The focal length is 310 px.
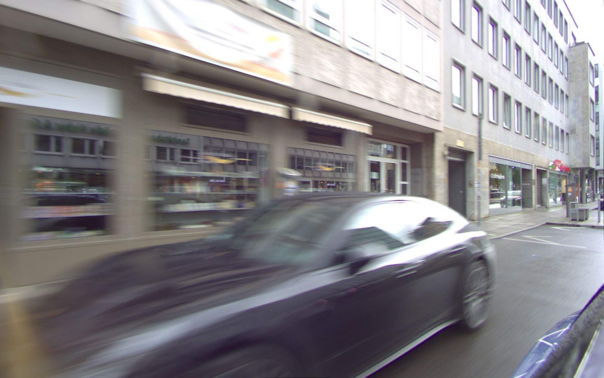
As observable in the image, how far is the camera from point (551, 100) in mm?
23742

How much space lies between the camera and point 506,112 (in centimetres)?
1770

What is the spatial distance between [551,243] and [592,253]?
154 centimetres

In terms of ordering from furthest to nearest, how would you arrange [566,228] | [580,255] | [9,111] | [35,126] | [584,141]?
[584,141] → [566,228] → [35,126] → [580,255] → [9,111]

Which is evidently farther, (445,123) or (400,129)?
(445,123)

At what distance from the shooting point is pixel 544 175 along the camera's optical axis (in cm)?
2313

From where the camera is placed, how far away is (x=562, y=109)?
26.2 m

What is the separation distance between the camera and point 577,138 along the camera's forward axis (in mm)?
28956

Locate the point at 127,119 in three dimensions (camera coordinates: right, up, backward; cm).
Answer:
(-287, 106, -527)

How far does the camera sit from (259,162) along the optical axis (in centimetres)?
767

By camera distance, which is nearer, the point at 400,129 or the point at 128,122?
the point at 128,122

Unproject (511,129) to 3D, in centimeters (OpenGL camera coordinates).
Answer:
(1191, 298, -1742)

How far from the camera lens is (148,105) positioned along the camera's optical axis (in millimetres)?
5498

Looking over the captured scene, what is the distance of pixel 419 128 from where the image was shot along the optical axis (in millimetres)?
11226

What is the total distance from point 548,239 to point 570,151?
25754 millimetres

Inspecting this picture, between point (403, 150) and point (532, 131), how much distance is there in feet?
45.6

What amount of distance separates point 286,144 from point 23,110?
4.72 m

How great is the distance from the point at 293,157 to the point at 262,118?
4.71m

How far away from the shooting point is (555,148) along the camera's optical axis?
2422cm

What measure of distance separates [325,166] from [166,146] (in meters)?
6.88

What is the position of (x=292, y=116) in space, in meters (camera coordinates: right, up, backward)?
(-0.13, 1.63, -7.64)

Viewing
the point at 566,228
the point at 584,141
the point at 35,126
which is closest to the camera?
the point at 35,126

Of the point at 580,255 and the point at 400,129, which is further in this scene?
the point at 400,129
